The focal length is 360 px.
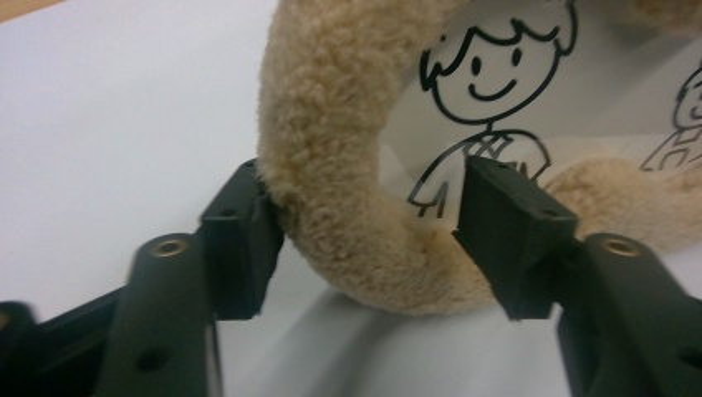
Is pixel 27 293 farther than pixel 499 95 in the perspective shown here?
Yes

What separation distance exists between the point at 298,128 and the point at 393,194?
3.6 cm

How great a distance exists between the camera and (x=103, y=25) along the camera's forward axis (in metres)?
0.23

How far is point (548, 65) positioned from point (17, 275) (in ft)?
0.63

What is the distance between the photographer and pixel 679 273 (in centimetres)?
13.7

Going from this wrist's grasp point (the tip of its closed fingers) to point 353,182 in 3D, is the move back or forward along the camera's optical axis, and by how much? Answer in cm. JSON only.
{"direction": "back", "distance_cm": 2.6}

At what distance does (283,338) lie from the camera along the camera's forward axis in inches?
4.85

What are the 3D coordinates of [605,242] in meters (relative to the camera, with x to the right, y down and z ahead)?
(0.052, 0.009, 0.073)

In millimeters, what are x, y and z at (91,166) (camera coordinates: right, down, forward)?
(-119, -15, 164)

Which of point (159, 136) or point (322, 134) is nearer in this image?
point (322, 134)

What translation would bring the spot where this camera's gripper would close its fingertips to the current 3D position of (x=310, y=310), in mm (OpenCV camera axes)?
(-19, 45, 22)

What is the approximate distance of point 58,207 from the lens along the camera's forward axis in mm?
150

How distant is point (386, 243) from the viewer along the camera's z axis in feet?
0.30

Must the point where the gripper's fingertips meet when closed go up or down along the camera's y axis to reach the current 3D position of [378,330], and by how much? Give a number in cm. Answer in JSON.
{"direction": "down", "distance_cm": 5.1}

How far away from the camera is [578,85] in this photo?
0.10m

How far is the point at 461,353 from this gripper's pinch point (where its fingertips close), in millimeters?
68

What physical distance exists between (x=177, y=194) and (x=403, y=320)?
10.8 centimetres

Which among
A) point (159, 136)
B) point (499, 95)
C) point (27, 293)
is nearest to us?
point (499, 95)

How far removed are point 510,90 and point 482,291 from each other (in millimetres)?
60

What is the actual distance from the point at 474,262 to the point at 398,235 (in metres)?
0.02

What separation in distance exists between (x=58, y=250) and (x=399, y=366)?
0.447 ft

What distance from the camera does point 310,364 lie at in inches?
4.68

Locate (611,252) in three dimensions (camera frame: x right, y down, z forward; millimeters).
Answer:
(51, 11, 70)

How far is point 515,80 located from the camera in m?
0.10

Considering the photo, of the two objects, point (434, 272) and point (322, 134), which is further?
point (434, 272)

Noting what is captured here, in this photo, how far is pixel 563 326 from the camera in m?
0.07

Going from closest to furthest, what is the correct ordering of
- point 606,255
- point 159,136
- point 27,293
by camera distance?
point 606,255, point 27,293, point 159,136
